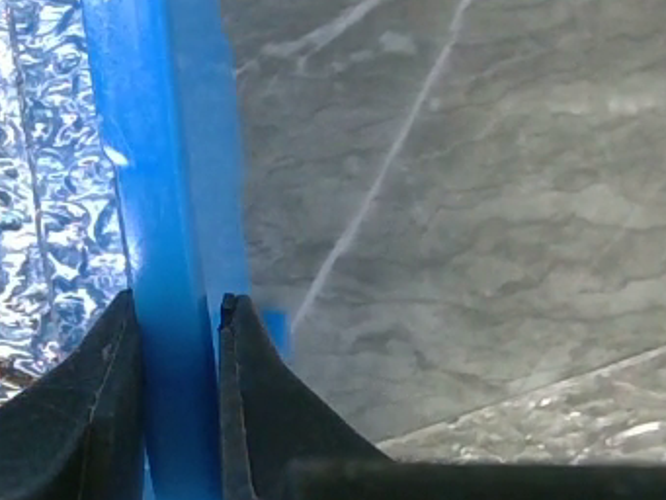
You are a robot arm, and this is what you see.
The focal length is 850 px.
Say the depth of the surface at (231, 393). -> About 9.6 centimetres from the camera.
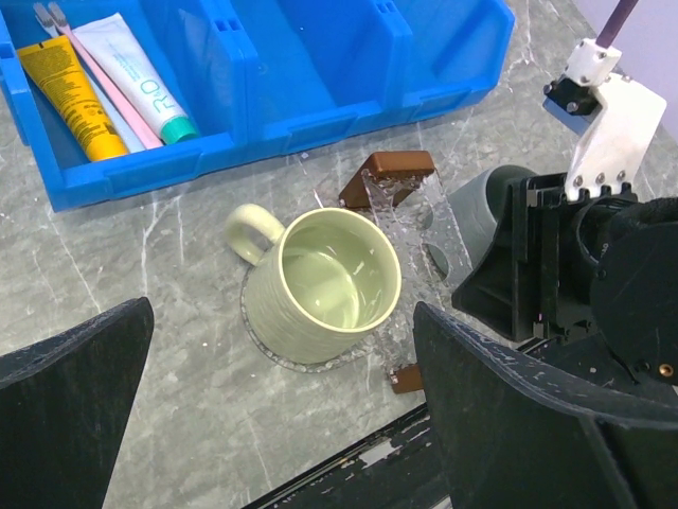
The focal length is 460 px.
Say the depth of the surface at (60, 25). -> About 39.0 centimetres from the camera.
